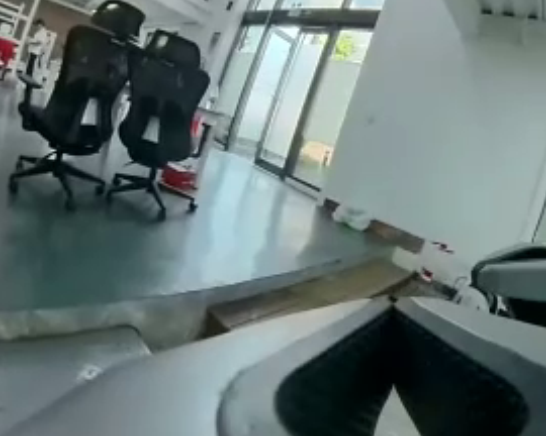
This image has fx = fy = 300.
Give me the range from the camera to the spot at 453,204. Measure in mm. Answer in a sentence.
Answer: Along the camera's viewing axis, the spot at 453,204 is 2540 mm out.
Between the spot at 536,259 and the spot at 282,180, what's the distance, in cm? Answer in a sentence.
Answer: The Euclidean distance from the spot at 536,259 to the spot at 282,180 measures 439.0 cm.
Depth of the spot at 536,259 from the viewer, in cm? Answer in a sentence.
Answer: Along the camera's viewing axis, the spot at 536,259 is 22.2 cm out.
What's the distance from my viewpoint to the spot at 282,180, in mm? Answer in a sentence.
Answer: The range from the camera to the spot at 282,180 is 4571 mm.
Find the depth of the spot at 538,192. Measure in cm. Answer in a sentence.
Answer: The depth of the spot at 538,192 is 195.3 cm.
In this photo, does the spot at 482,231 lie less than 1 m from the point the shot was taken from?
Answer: No
